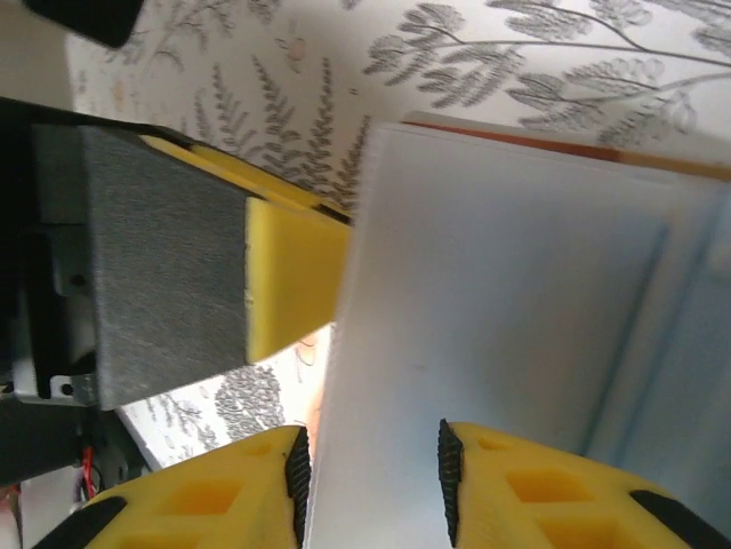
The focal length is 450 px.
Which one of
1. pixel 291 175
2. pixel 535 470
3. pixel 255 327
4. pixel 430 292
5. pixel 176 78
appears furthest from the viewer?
pixel 176 78

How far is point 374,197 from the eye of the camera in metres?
0.127

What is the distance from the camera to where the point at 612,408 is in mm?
93

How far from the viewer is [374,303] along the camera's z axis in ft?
0.430

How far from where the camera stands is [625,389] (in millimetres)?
91

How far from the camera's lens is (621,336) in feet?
0.296

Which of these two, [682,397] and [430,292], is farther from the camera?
[430,292]

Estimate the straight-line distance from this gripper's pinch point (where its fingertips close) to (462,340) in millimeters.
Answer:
35

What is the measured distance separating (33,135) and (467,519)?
0.361 ft

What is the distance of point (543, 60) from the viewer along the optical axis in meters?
0.099

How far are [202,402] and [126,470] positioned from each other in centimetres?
12.1

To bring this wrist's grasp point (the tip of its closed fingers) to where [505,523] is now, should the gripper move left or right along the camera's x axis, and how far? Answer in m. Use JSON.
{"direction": "right", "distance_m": 0.016}

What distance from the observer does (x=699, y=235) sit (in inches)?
3.18

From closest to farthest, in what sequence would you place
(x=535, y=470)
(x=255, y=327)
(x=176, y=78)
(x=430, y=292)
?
(x=535, y=470) < (x=255, y=327) < (x=430, y=292) < (x=176, y=78)

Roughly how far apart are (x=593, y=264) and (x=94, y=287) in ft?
0.334

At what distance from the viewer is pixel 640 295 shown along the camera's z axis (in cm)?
8.7

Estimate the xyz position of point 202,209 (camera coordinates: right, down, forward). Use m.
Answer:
(-0.032, -0.012, 0.085)

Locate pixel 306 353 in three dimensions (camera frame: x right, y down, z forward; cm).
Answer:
(-2.3, 3.0, 16.6)

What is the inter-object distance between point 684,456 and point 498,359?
0.130 feet

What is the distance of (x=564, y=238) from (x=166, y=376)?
0.293 ft

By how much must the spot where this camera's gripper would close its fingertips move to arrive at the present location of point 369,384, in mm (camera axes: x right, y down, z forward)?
(-1, -2, 42)

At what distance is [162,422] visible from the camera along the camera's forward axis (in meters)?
0.266

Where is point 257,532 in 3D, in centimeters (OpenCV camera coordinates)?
(-1.4, 3.3, 5.7)

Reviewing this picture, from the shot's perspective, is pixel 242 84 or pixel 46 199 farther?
pixel 242 84

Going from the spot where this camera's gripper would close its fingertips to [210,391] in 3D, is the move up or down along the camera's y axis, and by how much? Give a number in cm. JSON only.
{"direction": "down", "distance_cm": 2.3}

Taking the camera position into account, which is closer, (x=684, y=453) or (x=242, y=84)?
(x=684, y=453)

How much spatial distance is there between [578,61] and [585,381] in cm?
6.8
